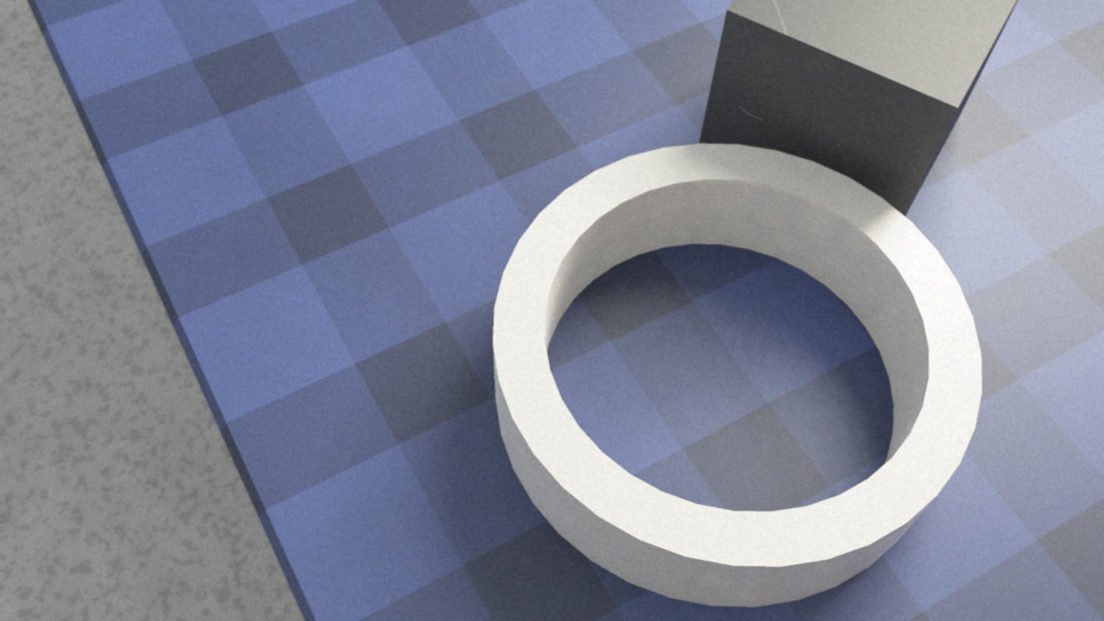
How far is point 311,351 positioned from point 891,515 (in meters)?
0.124

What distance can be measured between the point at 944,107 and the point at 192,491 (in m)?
1.053

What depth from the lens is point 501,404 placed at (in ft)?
0.698

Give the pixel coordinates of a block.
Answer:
[851,83]

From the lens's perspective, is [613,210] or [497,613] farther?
[613,210]

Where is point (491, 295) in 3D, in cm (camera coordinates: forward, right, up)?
(24.6, -1.4, 0.3)

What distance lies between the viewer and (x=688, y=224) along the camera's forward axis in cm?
24.7

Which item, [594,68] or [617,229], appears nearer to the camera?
[617,229]

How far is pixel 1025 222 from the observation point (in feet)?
0.853

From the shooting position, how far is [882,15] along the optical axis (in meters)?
0.224

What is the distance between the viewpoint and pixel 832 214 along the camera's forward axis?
0.231 meters

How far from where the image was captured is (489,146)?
0.269m

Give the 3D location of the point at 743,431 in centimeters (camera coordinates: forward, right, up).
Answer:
(22.9, 4.1, -2.6)

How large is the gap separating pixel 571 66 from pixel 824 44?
8.2 centimetres

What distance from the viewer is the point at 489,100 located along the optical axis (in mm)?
277

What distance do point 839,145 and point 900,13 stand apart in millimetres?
30

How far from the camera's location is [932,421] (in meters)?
0.204

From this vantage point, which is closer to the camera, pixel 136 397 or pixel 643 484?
pixel 643 484
